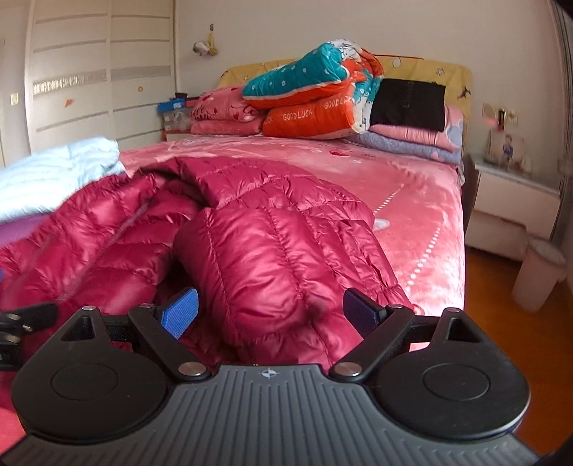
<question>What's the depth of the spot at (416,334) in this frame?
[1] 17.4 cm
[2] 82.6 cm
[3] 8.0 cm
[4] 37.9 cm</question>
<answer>3</answer>
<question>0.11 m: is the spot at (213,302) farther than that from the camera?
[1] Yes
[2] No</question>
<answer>1</answer>
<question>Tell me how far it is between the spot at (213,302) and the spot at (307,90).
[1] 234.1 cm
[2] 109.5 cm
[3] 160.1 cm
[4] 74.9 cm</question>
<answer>2</answer>
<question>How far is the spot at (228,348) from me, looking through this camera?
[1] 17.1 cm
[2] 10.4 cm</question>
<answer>1</answer>
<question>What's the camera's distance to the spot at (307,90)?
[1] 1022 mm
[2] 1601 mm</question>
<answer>1</answer>
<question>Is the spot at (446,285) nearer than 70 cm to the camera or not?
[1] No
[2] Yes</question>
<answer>2</answer>
